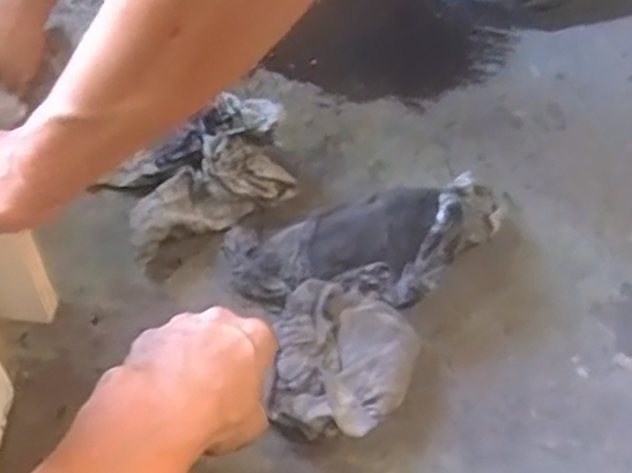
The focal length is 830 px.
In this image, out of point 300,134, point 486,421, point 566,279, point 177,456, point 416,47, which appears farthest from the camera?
point 416,47

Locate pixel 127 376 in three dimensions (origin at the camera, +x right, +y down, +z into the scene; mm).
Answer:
(-88, 65, 384)

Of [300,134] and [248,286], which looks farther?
[300,134]

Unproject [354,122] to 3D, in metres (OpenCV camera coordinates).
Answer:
(0.037, -0.111, 0.806)

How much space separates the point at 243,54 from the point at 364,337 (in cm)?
27.1

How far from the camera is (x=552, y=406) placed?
651 millimetres

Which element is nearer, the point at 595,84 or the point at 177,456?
the point at 177,456

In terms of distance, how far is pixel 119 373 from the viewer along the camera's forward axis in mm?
386

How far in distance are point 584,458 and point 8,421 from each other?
1.429ft

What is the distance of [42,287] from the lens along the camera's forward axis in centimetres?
56.3

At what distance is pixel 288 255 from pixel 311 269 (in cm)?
2.6

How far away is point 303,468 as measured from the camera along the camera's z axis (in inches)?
24.31

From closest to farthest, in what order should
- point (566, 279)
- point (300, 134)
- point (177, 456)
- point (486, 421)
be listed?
point (177, 456) → point (486, 421) → point (566, 279) → point (300, 134)

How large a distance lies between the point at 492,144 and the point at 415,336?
232 millimetres

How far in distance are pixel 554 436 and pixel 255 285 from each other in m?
0.26

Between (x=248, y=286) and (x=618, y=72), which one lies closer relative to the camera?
(x=248, y=286)

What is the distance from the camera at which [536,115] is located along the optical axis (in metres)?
0.82

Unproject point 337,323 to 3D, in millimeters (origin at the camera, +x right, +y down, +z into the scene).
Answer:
(17, 67, 632)

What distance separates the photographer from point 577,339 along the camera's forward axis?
2.277 ft

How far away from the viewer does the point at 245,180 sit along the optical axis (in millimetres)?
695

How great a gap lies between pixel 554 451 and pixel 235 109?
14.98 inches

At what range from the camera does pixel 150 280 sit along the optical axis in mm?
688

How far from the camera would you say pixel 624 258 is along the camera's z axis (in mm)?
734
